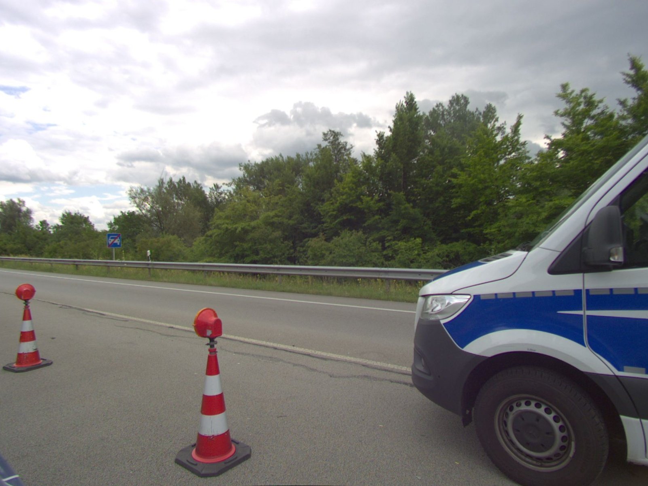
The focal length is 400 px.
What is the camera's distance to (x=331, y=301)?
10498mm

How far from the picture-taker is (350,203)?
1843 centimetres

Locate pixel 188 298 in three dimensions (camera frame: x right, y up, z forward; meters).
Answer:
(-3.95, -1.57, 11.54)

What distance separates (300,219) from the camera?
70.3 ft

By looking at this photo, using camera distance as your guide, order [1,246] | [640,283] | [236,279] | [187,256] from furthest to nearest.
[1,246] → [187,256] → [236,279] → [640,283]

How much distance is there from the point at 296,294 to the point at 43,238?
64.7 meters

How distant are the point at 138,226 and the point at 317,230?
132 ft

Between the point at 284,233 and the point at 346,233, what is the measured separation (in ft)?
24.0

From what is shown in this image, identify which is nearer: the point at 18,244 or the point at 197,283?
the point at 197,283

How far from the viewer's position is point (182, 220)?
49.2m

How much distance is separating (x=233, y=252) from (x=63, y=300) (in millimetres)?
13473

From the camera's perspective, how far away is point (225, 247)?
21.9 meters

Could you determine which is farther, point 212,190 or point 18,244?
point 212,190

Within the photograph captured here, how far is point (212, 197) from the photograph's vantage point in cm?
7796

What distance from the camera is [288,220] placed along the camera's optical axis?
67.6ft

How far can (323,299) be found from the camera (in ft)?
36.8

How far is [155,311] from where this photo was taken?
932cm

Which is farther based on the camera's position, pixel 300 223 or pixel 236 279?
pixel 300 223

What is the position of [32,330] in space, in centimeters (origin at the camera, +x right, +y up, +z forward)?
(-534, -156, 709)

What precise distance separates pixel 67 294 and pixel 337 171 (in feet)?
44.2

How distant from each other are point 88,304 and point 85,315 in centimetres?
188

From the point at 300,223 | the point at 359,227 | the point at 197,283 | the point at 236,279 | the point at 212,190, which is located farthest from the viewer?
the point at 212,190

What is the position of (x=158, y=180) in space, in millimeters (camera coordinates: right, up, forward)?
(-21380, 7777, 50835)
